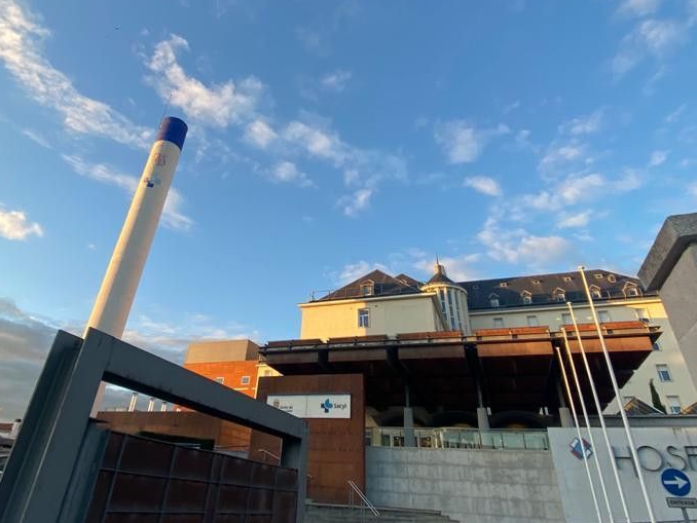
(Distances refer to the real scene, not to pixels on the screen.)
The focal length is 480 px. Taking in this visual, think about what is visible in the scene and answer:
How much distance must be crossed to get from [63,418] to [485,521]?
2425cm

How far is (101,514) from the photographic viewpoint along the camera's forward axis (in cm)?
337

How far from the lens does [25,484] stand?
3.04m

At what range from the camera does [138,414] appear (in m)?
33.0

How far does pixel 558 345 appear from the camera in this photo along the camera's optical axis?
28.1 metres

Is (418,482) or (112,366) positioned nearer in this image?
(112,366)

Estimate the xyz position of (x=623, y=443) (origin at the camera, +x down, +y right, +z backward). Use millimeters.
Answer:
(8177, 12368, -23390)

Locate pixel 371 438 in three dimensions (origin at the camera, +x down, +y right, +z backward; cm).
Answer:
(950, 112, -2694)

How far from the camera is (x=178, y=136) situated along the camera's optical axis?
112 ft

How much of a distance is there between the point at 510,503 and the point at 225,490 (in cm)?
2220

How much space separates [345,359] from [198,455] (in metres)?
26.1

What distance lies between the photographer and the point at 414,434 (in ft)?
90.0

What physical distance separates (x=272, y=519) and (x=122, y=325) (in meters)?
26.5

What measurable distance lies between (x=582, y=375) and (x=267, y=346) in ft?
70.0

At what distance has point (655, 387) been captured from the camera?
162 feet

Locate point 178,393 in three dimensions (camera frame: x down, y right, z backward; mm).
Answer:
(1091, -1433, -4005)

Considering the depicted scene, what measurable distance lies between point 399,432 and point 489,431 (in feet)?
16.3

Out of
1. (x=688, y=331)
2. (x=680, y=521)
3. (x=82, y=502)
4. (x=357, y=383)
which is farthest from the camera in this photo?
(x=357, y=383)

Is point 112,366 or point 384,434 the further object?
point 384,434

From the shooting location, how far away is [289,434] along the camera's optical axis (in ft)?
20.4

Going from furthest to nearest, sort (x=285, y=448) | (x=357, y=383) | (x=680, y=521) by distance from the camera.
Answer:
(x=357, y=383)
(x=680, y=521)
(x=285, y=448)

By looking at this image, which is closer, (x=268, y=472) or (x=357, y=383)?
(x=268, y=472)

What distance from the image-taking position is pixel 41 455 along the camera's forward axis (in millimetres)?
3055
